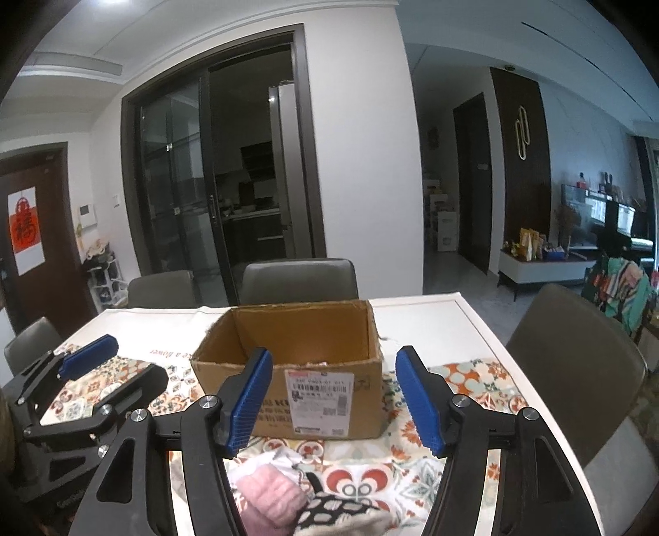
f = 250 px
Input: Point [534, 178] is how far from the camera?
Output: 176 centimeters
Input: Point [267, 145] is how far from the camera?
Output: 310 centimeters
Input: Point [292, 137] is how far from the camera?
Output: 138 centimeters
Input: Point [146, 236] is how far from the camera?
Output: 162 centimeters
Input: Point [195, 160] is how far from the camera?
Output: 141 centimeters
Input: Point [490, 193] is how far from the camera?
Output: 223 centimeters
